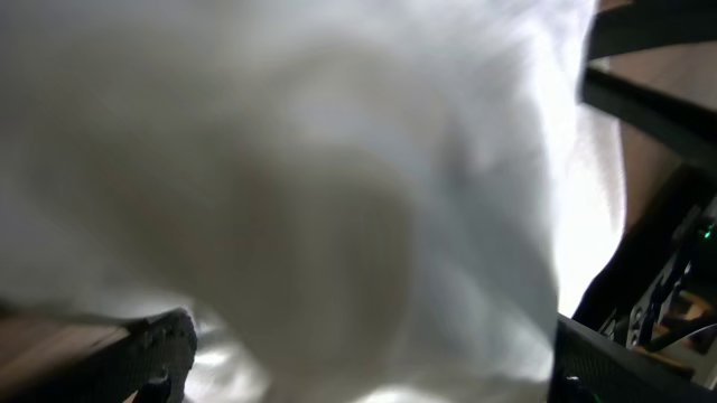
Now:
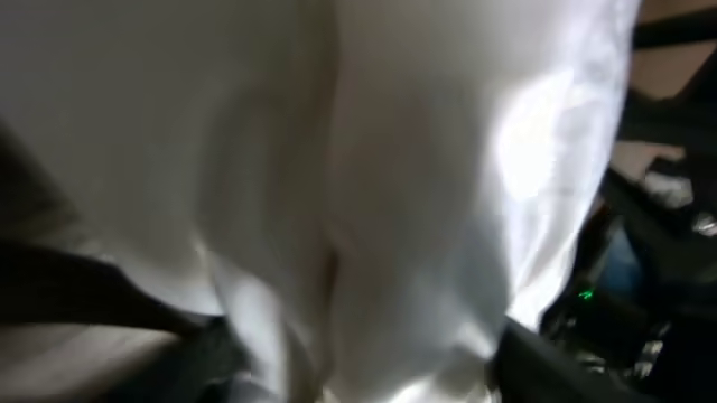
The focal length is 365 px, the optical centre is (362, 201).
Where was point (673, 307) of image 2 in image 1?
out of view
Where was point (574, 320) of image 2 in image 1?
[693, 268]
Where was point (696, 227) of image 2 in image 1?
out of view
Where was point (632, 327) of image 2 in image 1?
out of view
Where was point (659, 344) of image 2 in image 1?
out of view
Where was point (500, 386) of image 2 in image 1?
on the gripper
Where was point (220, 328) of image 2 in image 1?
on the gripper
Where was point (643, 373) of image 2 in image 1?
out of view
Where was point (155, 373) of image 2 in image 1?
on the gripper
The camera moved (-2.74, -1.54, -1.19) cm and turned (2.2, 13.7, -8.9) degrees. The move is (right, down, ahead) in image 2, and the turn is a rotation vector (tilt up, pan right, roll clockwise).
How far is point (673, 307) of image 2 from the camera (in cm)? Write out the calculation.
Match in image 1: out of view, so can't triangulate
Depth: about 31.1 cm
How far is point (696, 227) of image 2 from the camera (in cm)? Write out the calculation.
Match in image 1: out of view, so can't triangulate
Depth: about 12.9 cm
